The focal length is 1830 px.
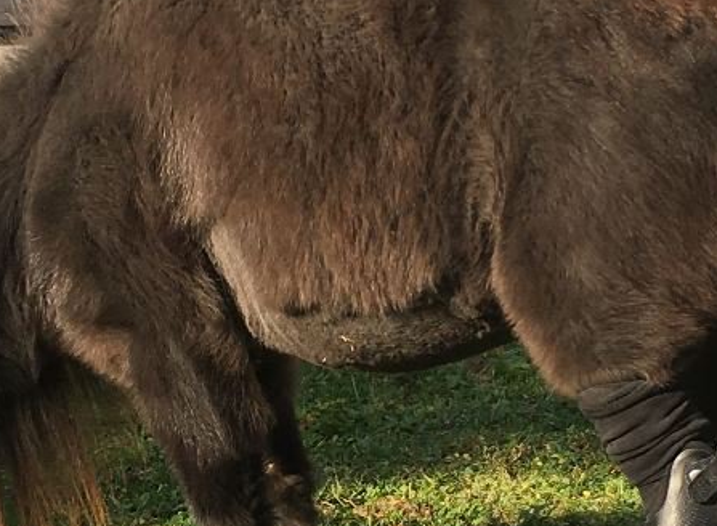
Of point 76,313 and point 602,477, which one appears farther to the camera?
point 602,477

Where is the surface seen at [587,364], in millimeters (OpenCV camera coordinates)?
(417, 187, 3373)

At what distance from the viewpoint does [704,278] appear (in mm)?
3337

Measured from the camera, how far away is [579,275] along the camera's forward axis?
3.31m

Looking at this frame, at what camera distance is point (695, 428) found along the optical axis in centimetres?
346

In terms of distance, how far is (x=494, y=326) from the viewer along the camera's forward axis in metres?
3.62

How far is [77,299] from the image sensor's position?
370 centimetres

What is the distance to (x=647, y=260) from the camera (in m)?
3.30

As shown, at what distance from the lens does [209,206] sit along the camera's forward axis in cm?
359

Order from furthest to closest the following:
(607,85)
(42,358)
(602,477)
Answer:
1. (602,477)
2. (42,358)
3. (607,85)

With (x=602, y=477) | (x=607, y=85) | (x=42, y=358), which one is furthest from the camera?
(x=602, y=477)

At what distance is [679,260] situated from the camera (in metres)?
3.32

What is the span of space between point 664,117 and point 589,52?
180 mm

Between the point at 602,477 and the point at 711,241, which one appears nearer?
the point at 711,241

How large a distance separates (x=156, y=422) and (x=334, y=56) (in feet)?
2.78

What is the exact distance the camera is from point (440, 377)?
6.46 meters

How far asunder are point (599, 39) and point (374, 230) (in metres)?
0.53

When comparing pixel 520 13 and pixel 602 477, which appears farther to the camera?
pixel 602 477

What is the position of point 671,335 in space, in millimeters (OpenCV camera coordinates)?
(561, 132, 3340)

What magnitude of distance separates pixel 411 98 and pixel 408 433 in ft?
8.71

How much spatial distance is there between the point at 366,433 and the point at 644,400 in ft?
8.46

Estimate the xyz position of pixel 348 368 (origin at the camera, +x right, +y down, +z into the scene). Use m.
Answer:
(-0.02, 0.22, 3.83)

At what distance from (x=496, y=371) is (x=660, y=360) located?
319cm
